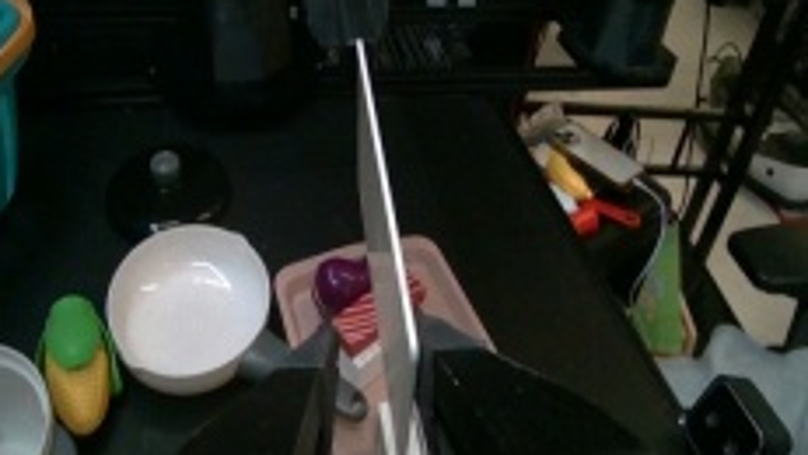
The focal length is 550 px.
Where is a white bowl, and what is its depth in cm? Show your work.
Position in the image: (183, 306)
Endpoints: (141, 377), (229, 233)
Size in pixels = √((229 - 141)² + (377 - 233)²) = 169 px
Actual size ≈ 11.7 cm
Distance from the camera = focal length × actual size / size in pixels = 550 × 11.7 / 169 = 38.1 cm
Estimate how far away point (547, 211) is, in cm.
54.9
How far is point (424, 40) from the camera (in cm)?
79.0
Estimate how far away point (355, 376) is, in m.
0.386
